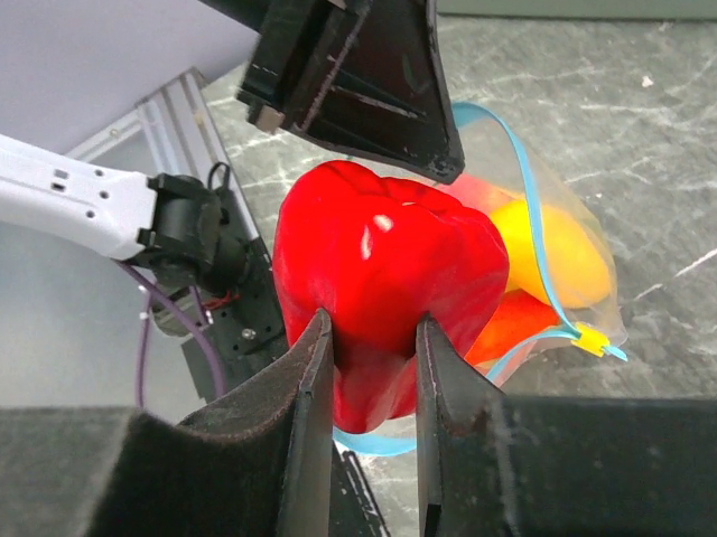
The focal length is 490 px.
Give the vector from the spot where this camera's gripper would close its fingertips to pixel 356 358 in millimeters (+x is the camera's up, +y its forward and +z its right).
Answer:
(-8, -11, -8)

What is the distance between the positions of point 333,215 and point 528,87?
1.490 feet

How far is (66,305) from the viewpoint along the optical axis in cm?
61.3

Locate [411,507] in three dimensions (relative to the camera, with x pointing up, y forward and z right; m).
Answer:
(-0.209, 0.422, 0.047)

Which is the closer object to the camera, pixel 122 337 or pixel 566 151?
pixel 566 151

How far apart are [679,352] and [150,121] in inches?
26.44

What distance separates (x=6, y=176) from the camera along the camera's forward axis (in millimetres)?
346

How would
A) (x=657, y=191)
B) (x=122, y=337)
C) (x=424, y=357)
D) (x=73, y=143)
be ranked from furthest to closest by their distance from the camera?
(x=73, y=143)
(x=122, y=337)
(x=657, y=191)
(x=424, y=357)

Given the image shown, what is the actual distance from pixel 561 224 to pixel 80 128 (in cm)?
65.0

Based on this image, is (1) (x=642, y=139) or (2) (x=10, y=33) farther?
(2) (x=10, y=33)

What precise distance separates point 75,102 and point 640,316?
70.0 centimetres

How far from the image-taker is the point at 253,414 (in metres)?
0.077

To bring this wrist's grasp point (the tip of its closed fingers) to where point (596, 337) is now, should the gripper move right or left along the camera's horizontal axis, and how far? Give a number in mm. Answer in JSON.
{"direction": "right", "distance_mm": 97}

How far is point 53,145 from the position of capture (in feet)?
2.258

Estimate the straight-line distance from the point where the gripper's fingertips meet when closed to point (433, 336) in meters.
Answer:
0.032

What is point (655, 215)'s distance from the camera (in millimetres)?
427

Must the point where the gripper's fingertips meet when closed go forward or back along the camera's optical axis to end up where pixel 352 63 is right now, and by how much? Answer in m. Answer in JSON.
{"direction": "forward", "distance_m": 0.029}

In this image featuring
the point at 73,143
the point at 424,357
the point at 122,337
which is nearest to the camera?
the point at 424,357

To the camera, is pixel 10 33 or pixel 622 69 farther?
pixel 10 33

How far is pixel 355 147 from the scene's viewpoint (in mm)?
199

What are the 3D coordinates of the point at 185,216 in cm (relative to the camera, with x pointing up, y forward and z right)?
(4.4, 42.6, -14.6)

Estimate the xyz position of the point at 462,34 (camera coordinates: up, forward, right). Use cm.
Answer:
(27.5, 55.7, 12.2)

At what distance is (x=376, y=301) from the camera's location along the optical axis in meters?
0.129

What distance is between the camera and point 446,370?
0.097 metres

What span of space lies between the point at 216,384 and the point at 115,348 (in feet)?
0.483

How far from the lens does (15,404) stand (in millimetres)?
592
